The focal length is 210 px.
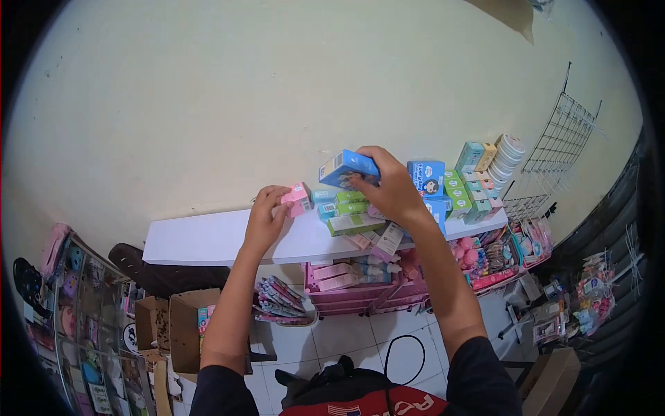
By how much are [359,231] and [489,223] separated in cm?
39.8

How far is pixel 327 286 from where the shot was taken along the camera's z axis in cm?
60.0

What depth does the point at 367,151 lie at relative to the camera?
32.1cm

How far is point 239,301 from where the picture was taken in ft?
1.077

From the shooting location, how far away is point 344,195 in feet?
1.562

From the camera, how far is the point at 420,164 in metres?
0.447

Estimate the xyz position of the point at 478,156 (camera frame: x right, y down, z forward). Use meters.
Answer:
(0.378, -0.118, 0.430)

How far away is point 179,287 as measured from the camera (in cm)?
83.1

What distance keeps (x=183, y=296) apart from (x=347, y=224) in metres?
0.874

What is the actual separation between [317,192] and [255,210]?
7.03 inches

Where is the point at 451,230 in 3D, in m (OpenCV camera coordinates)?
(0.327, 0.073, 0.495)

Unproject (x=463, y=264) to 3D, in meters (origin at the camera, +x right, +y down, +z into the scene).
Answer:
(0.483, 0.216, 0.626)

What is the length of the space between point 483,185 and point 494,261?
2.003 ft

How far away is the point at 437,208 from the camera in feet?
1.385

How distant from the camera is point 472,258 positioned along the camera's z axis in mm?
585

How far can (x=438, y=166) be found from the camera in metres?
0.446

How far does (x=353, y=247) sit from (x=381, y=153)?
28.5cm
